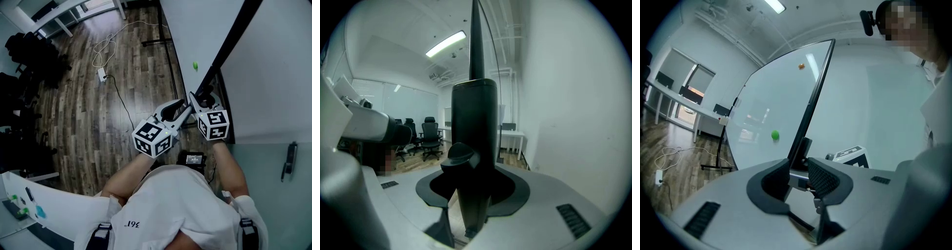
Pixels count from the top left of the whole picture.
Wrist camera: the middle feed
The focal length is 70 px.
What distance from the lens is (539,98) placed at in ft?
3.499

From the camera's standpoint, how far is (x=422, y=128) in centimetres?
191.0

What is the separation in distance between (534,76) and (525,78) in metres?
0.689

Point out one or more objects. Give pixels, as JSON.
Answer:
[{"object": "knob", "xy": [459, 153]}]

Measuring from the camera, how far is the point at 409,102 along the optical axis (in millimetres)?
2046

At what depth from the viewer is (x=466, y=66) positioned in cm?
255.0

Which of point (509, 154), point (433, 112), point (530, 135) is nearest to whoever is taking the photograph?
point (530, 135)

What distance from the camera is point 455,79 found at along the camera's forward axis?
270.8 centimetres

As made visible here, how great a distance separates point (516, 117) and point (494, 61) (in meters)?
2.097

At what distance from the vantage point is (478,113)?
66mm

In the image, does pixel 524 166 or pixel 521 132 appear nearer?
pixel 524 166

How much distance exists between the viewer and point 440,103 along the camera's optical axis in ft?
11.115

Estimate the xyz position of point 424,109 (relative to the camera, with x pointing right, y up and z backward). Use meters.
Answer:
(-2.100, 0.617, -2.612)

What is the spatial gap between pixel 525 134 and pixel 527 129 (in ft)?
0.634

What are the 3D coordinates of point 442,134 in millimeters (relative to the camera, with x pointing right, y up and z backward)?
(-1625, -455, -3424)

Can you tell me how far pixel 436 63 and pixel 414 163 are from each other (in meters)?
3.110

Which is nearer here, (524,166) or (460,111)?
(460,111)

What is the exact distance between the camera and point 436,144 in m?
1.759
